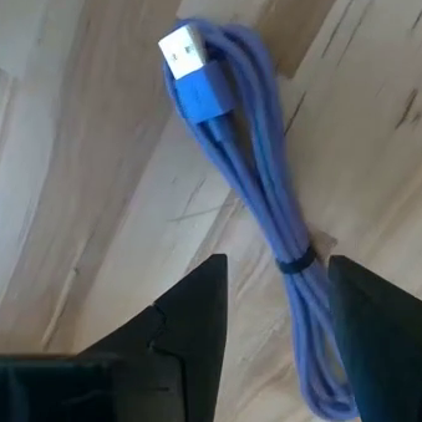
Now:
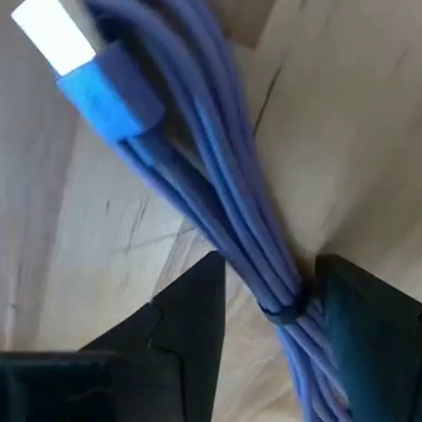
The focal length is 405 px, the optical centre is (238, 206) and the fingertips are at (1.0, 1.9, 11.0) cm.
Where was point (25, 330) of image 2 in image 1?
[79, 291]
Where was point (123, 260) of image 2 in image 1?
[176, 228]
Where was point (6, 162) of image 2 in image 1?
[110, 144]
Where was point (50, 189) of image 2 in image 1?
[137, 163]
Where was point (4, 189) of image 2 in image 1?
[101, 164]
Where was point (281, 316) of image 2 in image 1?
[291, 266]
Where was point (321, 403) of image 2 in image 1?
[319, 378]
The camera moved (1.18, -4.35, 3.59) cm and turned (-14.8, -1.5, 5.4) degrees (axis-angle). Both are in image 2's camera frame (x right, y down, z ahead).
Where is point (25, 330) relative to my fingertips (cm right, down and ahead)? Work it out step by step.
Same point in image 1: (79, 291)
Lens distortion: small
Corrected for the turn = (79, 291) rotated by (14.8, 1.5, -5.4) degrees = (98, 199)
Shift in y = 199 - 330 = -131 px
Pixels from centre = 199 - 206 = -7 px
Depth = (focal length * move down - pixels from centre * move ahead) / shift = (405 * (-4.35) - (-7) * 3.59) / (-131) = (-1761.75 - (-25.13)) / (-131) = -1736.62 / (-131) = 13.3 cm
Right of the camera = (x - centre x) * depth / focal length = (25 - 238) * 13.3 / 405 = -7.0 cm
Down from the camera = (y - centre y) * depth / focal length = (330 - 206) * 13.3 / 405 = 4.1 cm
From the fingertips = (right, down, depth) - fingertips = (-7.0, 4.1, 13.3) - (1.0, 1.9, 11.0) = (-8.0, 2.2, 2.3) cm
Between the fingers? no
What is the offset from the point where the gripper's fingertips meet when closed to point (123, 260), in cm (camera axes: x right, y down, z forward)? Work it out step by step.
Same point in image 1: (176, 228)
Lens distortion: small
Corrected for the turn = (176, 228) rotated by (14.8, 1.5, -5.4) degrees = (183, 128)
Shift in y = 128 - 260 = -132 px
Pixels from centre = 128 - 206 = -78 px
Depth = (focal length * move down - pixels from centre * move ahead) / shift = (405 * (-4.35) - (-78) * 3.59) / (-132) = (-1761.75 - (-280.02)) / (-132) = -1481.73 / (-132) = 11.2 cm
Right of the camera = (x - centre x) * depth / focal length = (123 - 238) * 11.2 / 405 = -3.2 cm
Down from the camera = (y - centre y) * depth / focal length = (260 - 206) * 11.2 / 405 = 1.5 cm
From the fingertips = (right, down, depth) - fingertips = (-3.2, 1.5, 11.2) - (1.0, 1.9, 11.0) = (-4.2, -0.4, 0.2) cm
Between the fingers? maybe
